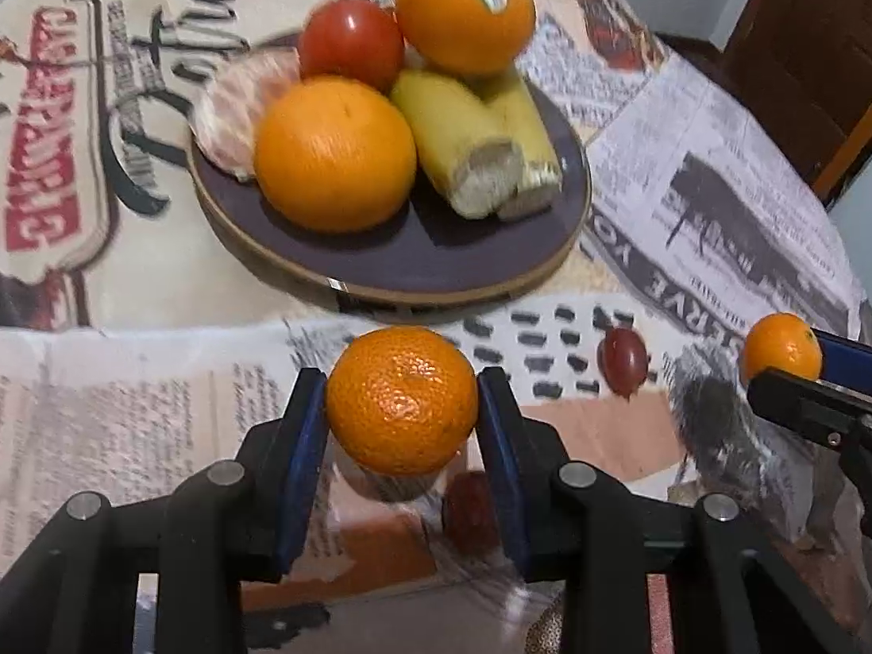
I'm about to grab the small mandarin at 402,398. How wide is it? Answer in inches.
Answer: about 1.4 in
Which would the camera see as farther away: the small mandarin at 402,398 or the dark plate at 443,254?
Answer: the dark plate
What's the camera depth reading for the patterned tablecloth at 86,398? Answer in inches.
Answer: about 5.5 in
